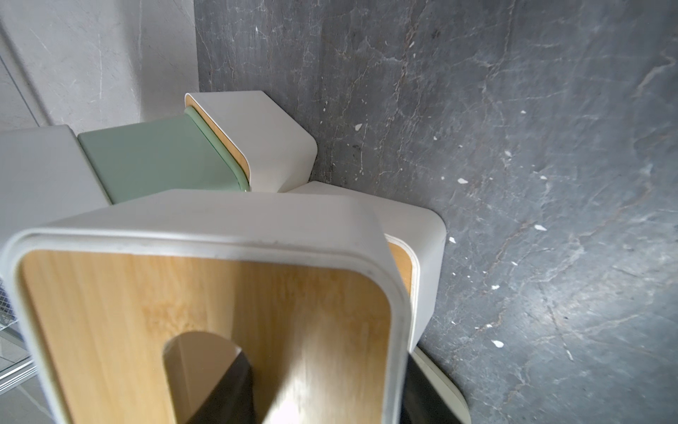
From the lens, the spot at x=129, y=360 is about 7 cm away.
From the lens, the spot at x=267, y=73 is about 30 cm away.
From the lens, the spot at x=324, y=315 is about 6 cm away.
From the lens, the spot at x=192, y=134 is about 23 cm away.
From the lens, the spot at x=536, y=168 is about 16 cm away.
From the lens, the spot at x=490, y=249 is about 19 cm away.
